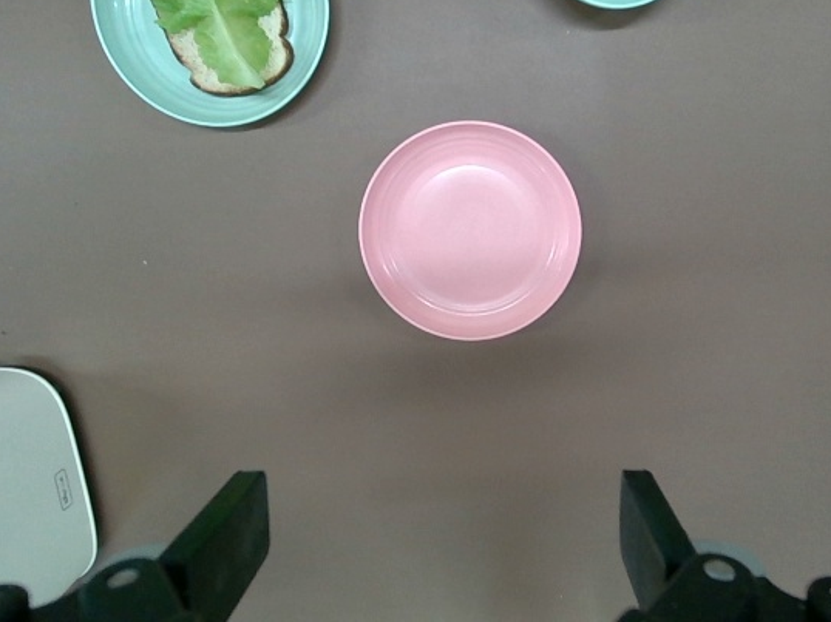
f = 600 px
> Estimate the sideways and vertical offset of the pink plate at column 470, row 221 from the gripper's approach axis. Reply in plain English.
Aligning the claw with the pink plate at column 470, row 221 in the gripper frame takes 3 millimeters to the left and 62 millimeters up.
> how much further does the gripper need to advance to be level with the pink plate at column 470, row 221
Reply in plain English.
For the fingertips to be even with the pink plate at column 470, row 221, the arm must advance 398 millimeters.
